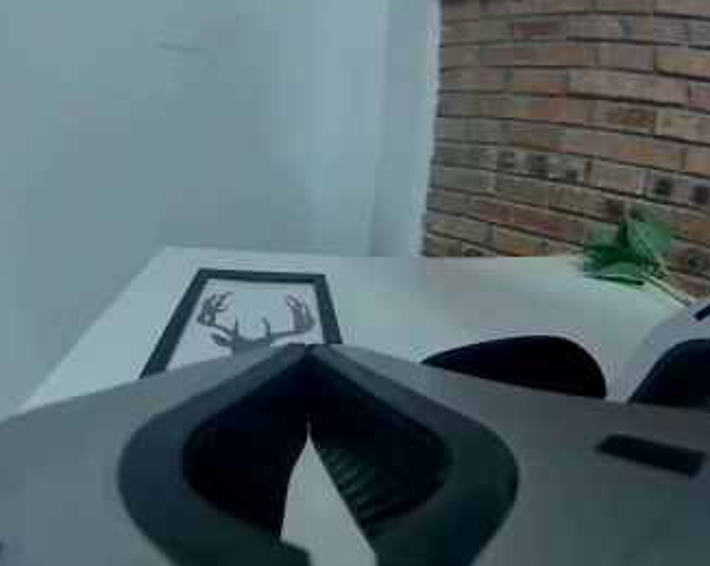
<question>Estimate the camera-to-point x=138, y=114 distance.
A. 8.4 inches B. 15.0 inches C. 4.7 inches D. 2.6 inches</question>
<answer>B</answer>
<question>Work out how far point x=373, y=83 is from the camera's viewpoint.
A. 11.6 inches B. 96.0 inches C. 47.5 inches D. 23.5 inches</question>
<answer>D</answer>
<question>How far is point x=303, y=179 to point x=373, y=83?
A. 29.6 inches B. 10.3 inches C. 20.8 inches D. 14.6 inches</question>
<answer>B</answer>
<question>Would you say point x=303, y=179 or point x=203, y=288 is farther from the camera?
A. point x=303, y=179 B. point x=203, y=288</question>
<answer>A</answer>
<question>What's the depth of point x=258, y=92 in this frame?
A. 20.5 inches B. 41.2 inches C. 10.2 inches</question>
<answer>A</answer>
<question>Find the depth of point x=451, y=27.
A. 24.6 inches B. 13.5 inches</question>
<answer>A</answer>
